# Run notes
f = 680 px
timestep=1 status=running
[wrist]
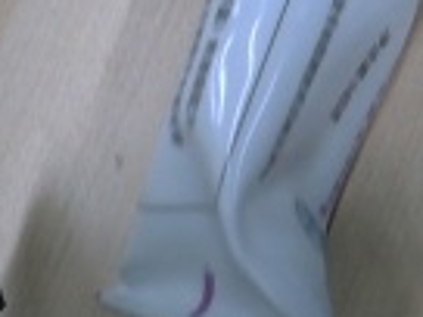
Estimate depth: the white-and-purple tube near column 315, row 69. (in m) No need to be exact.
0.10 meters
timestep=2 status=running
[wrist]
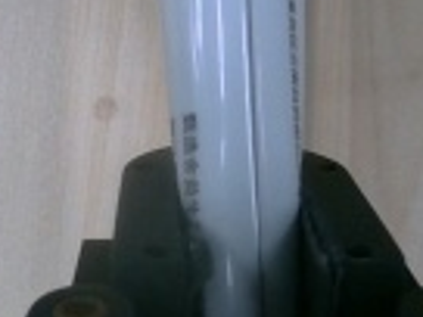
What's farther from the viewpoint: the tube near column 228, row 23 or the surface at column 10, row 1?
the surface at column 10, row 1
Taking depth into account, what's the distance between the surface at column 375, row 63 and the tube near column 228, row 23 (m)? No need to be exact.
0.11 meters
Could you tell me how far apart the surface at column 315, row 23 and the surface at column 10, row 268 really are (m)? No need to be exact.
0.10 meters
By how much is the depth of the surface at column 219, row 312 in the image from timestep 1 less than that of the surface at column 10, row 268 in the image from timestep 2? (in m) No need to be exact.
0.08 meters
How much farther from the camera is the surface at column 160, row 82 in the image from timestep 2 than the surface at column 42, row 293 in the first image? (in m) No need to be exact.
0.06 meters
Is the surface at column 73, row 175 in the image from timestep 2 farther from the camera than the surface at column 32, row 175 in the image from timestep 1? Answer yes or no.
yes
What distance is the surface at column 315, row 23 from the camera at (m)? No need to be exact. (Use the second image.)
0.18 meters
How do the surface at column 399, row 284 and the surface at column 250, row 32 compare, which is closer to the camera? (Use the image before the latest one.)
the surface at column 250, row 32
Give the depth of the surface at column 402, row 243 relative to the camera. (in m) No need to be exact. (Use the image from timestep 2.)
0.18 meters
